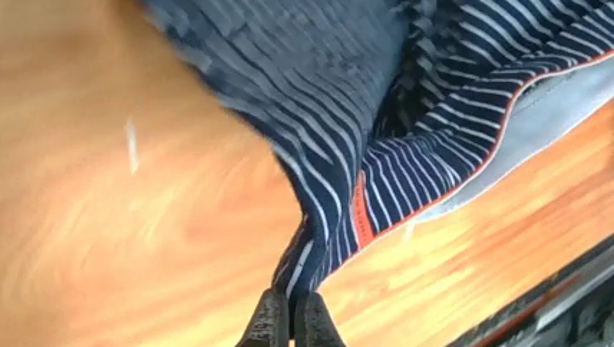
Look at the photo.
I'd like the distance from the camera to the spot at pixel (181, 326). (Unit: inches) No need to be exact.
12 inches
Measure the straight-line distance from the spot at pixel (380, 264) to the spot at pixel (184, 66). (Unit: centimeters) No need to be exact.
18 centimeters
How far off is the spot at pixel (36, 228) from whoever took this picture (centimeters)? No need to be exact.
26 centimeters
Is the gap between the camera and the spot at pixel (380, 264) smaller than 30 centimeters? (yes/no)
No
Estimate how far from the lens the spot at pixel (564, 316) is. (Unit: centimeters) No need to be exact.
56 centimeters
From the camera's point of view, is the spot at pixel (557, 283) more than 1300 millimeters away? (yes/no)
No
